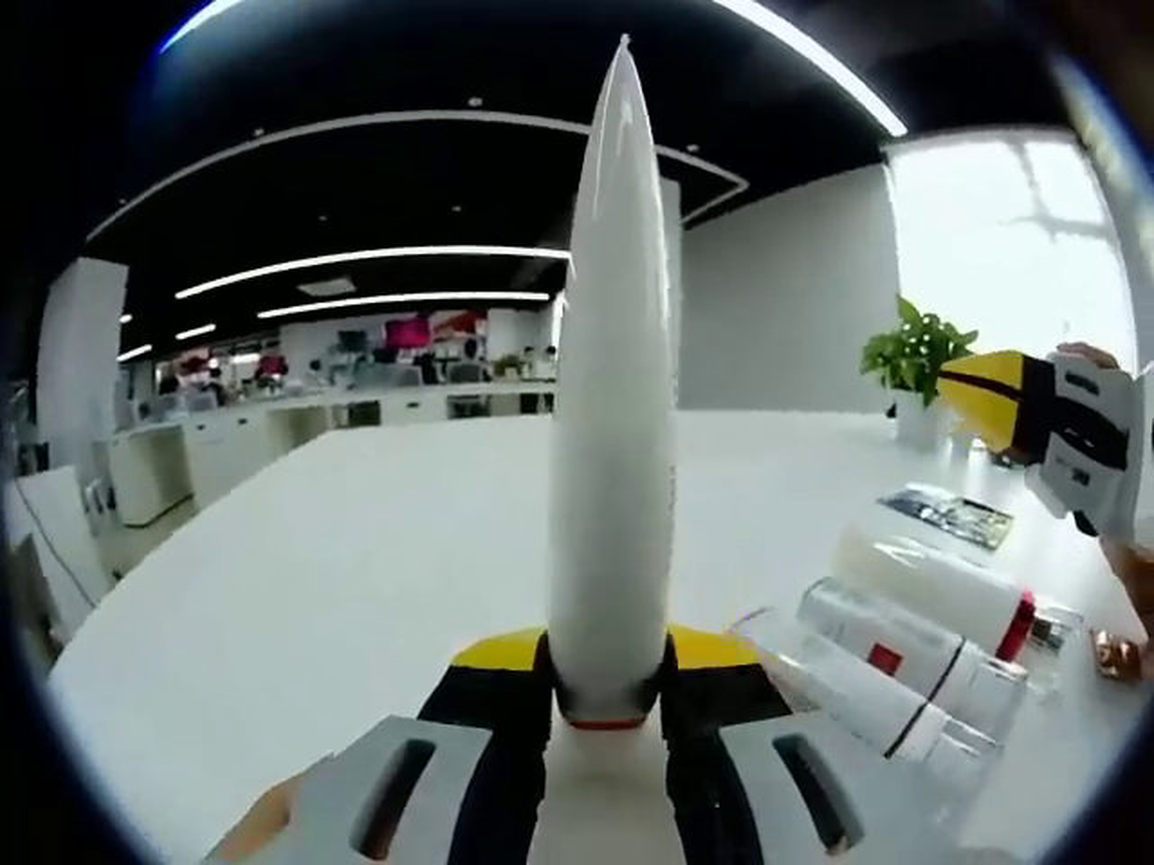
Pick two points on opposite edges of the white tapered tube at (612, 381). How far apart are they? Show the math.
True size ≈ 2.5 cm
Edge pixels: (558, 381), (671, 383)
Apparent size = sqrt((671 - 558)^2 + (383 - 381)^2) = 113 px
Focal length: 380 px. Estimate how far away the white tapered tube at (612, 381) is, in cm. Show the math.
Depth = focal length * true size / apparent size = 380 * 2.5 / 113 = 8.4 cm
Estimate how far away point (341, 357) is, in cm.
414.7
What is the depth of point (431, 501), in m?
0.341
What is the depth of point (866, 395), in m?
2.102
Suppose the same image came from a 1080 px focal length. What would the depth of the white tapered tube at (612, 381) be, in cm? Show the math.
Depth = focal length * true size / apparent size = 1080 * 2.5 / 113 = 23.9 cm
